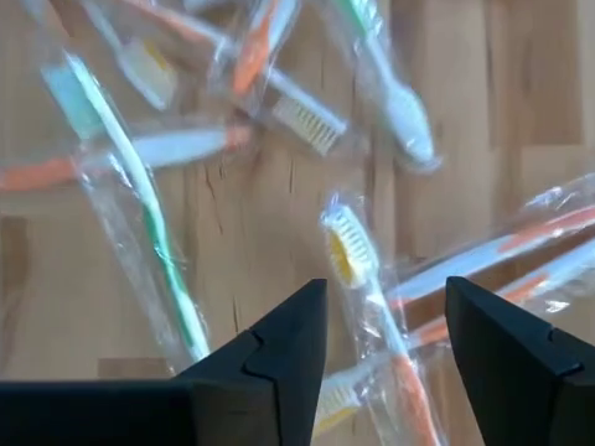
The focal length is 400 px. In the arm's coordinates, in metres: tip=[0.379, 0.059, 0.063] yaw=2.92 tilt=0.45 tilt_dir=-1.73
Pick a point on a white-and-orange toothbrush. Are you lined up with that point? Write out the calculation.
White-and-orange toothbrush: pixel (351, 247)
Going straight down, the gripper lands at: (383, 279)
Offset right in the picture ≈ -0.013 m
Offset up in the picture ≈ 0.013 m
Picture right, in the arm's axes = (cos(yaw), sin(yaw)) = (cos(2.92), sin(2.92)) = (-0.976, 0.220)
Picture up, in the arm's axes = (-sin(yaw), cos(yaw)) = (-0.220, -0.976)
Move = offset right × picture right + offset up × picture up = -0.013 × (-0.976, 0.220) + 0.013 × (-0.220, -0.976) = (0.010, -0.016) m
New position = tip + move = (0.379, 0.059) + (0.010, -0.016) = (0.389, 0.043) m
Distance to move = √(0.010² + (-0.016)²) = 0.019 m
Lined up (within 0.02 m)? 0.019 < 0.02, so yes
